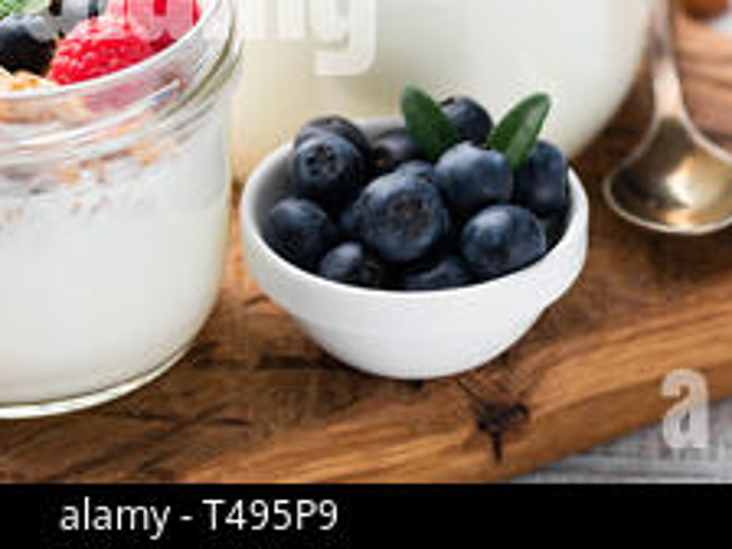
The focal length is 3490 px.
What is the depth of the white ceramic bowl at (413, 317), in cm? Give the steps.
Edge pixels: (241, 234), (585, 265)
Actual size ≈ 6.4 cm
Size in the image = √((585 - 241)² + (265 - 234)²) = 345 px
Depth = focal length × actual size / size in the image = 3490 × 6.4 / 345 = 64.7 cm
